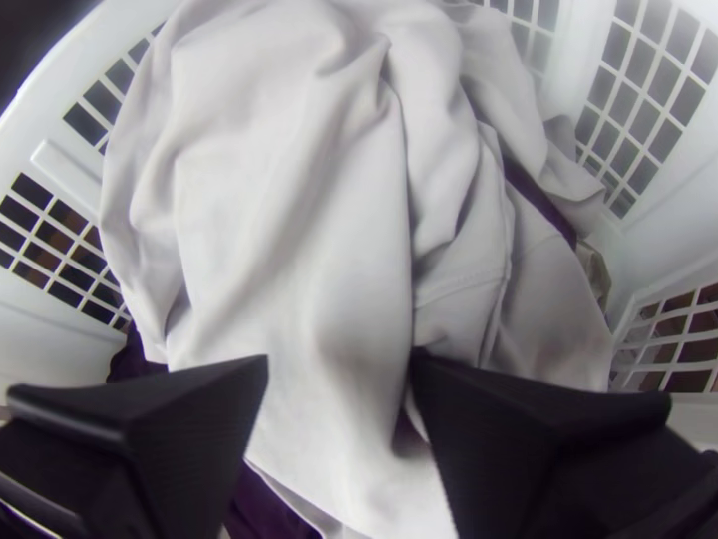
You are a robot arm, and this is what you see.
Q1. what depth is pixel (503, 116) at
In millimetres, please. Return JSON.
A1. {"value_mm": 135}

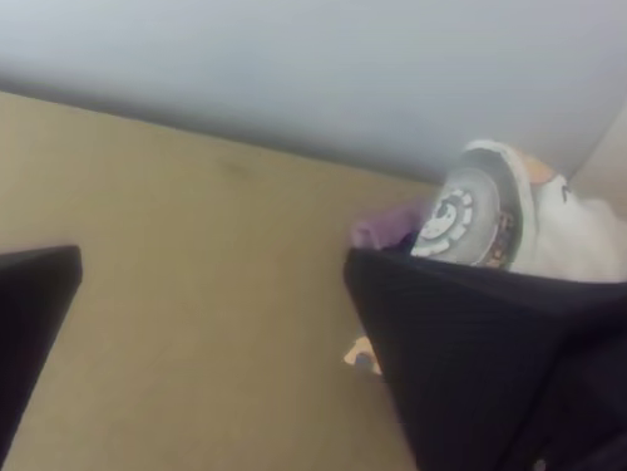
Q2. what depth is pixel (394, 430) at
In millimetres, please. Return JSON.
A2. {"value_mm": 316}

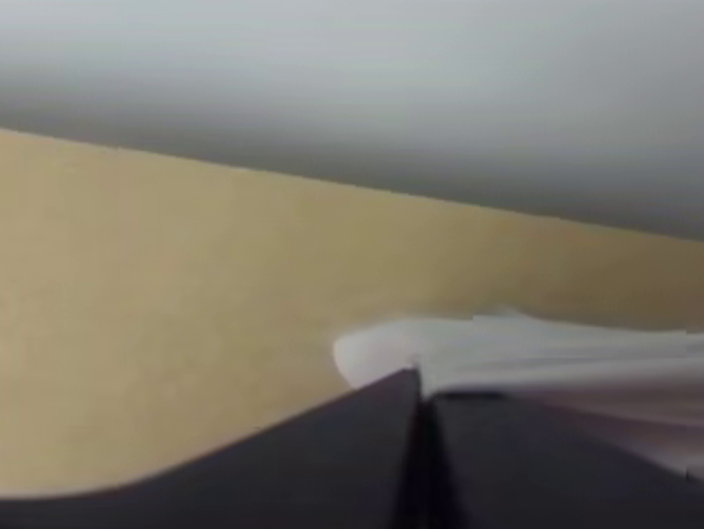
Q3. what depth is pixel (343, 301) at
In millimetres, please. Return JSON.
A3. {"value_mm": 197}

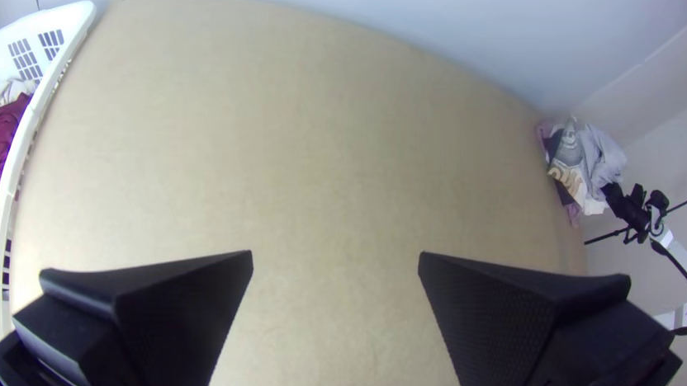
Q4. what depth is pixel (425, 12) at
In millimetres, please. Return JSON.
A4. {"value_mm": 540}

